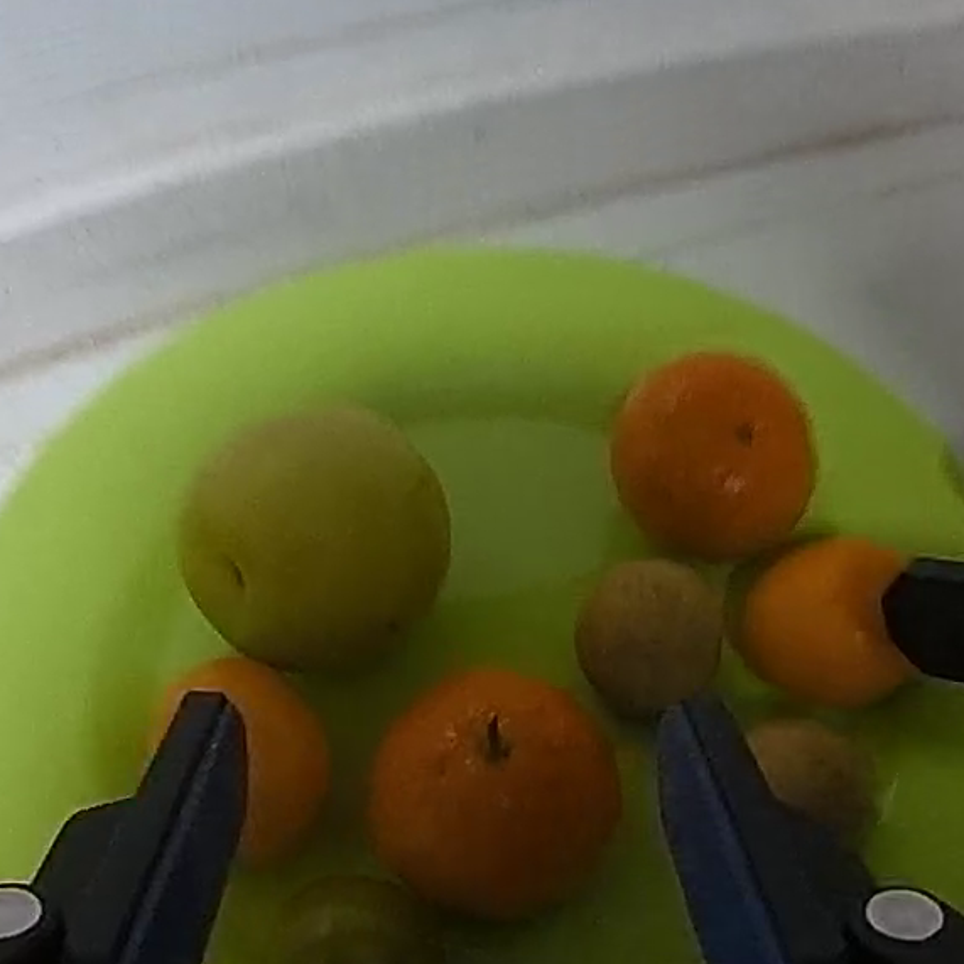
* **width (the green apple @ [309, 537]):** 4.8 centimeters
